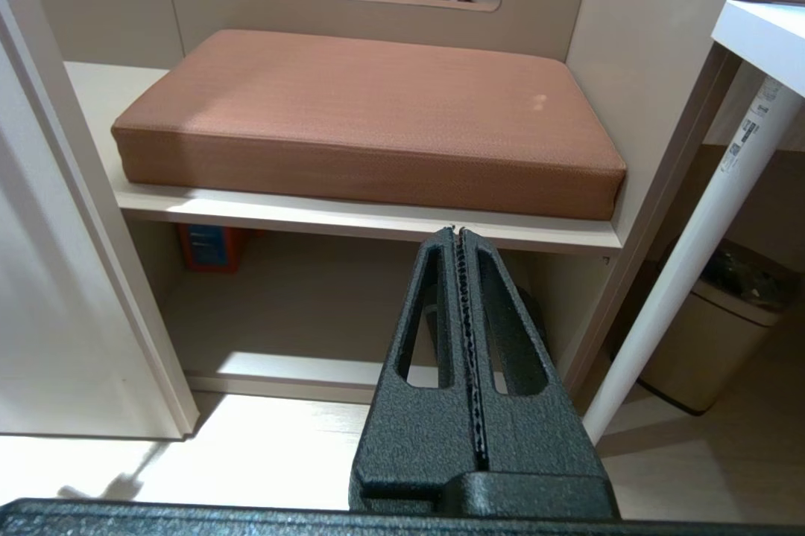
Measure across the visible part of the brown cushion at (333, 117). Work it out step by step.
Real span ≈ 67.3 cm
Edge pixels: (135, 101), (609, 140)
Span in pixels = √((609 - 135)² + (140 - 101)²) = 476 px
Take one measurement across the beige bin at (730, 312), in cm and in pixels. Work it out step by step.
Real span ≈ 32.7 cm
Edge pixels: (673, 404), (766, 257)
Span in pixels = √((766 - 673)² + (404 - 257)²) = 174 px
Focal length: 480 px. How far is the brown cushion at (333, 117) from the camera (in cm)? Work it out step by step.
Distance = focal length × real span / span in pixels = 480 × 67.3 / 476 = 67.9 cm
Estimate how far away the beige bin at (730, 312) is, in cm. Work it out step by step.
Distance = focal length × real span / span in pixels = 480 × 32.7 / 174 = 90.2 cm
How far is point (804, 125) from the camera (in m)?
1.019
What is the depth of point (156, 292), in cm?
94.2
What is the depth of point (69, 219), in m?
0.538
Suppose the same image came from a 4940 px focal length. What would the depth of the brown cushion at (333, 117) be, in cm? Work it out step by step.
Distance = focal length × real span / span in pixels = 4940 × 67.3 / 476 = 698.4 cm
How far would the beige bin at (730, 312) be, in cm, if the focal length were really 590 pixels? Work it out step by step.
Distance = focal length × real span / span in pixels = 590 × 32.7 / 174 = 110.9 cm
